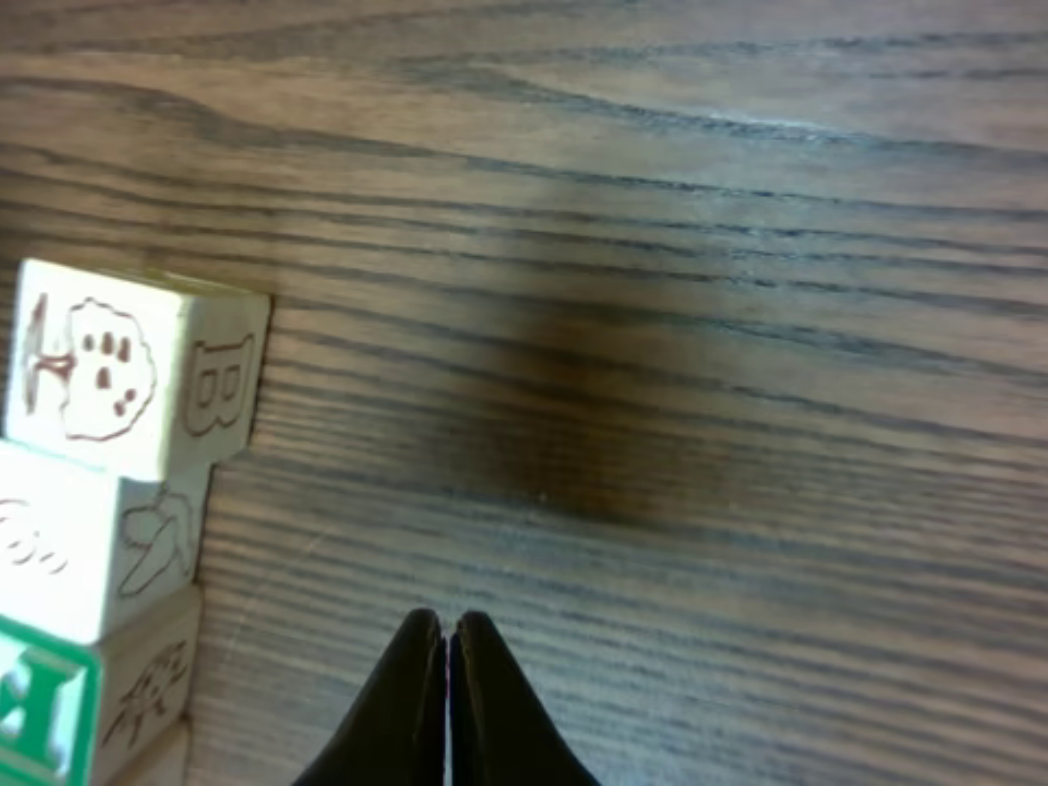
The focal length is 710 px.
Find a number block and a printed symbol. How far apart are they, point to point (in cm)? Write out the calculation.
Number block: at (136, 341), depth ~ 10.7 cm
Printed symbol: at (108, 374), depth ~ 10.9 cm
Difference in the image plane ~ 0.7 cm
Depth difference = 10.9 - 10.7 = 0.2 cm
Distance = sqrt(difference in the image plane**2 + depth difference**2) = sqrt(0.7**2 + 0.2**2) = 0.7 cm
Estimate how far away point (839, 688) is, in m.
0.12
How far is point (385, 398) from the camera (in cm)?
13.0
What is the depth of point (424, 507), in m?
0.13
